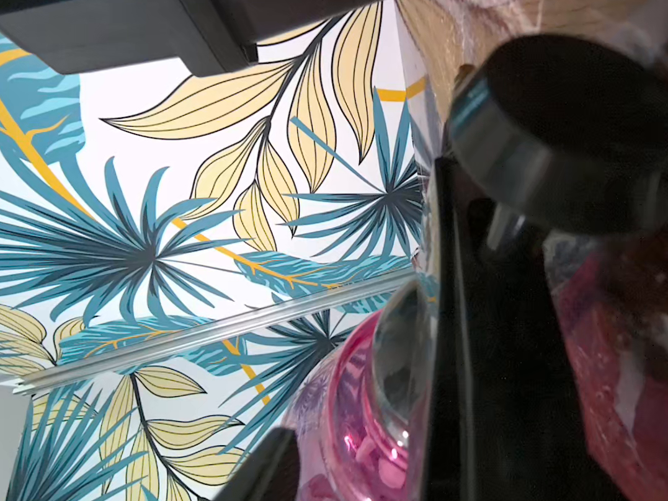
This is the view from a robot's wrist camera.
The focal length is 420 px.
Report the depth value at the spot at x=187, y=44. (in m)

That's 0.176 m.

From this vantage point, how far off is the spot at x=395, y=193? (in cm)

About 68.9 cm.

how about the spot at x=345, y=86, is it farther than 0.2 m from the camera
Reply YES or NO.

YES

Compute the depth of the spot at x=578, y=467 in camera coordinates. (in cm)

I'd say 5.8 cm.

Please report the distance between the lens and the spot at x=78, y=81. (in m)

0.469 m.

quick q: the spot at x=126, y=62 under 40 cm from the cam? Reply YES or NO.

YES

